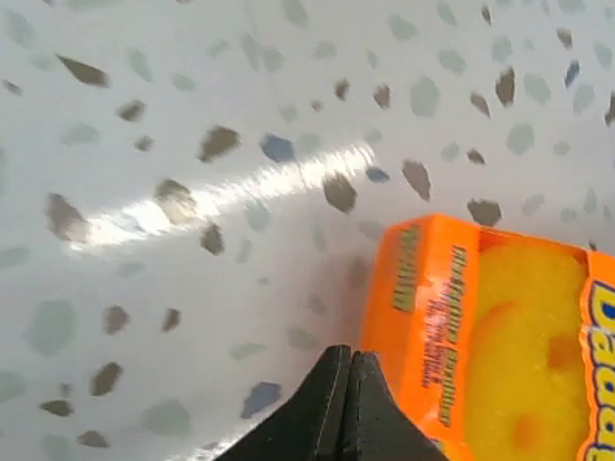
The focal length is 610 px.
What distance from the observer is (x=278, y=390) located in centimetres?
25.7

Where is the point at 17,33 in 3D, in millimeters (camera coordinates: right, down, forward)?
(-108, -74, 246)

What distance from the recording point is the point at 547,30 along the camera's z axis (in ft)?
1.054

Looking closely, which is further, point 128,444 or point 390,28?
point 390,28

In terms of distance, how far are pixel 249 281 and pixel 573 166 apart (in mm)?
187

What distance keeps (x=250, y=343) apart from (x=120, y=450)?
64 mm

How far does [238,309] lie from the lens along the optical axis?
257 mm

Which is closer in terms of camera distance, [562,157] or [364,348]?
[364,348]

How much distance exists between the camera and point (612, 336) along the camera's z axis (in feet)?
0.715

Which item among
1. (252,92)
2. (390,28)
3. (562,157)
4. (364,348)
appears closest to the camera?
(364,348)

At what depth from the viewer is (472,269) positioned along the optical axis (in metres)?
0.207

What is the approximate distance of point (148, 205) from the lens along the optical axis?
25.2 cm

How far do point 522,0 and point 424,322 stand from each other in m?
0.210

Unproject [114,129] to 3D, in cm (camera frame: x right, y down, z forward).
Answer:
(-7.5, -3.9, 25.2)

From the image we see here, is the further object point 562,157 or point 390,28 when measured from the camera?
point 562,157

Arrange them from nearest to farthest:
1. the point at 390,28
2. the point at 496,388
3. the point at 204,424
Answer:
the point at 496,388 < the point at 204,424 < the point at 390,28

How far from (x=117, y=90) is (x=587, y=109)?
0.241 meters

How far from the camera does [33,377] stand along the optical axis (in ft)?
0.764

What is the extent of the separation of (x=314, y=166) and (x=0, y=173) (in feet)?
0.397

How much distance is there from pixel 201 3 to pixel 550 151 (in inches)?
7.37

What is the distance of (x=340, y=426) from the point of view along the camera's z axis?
0.308ft

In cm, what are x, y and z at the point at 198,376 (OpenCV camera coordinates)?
(-4.4, 5.9, 24.9)

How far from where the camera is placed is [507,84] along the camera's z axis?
1.015 feet
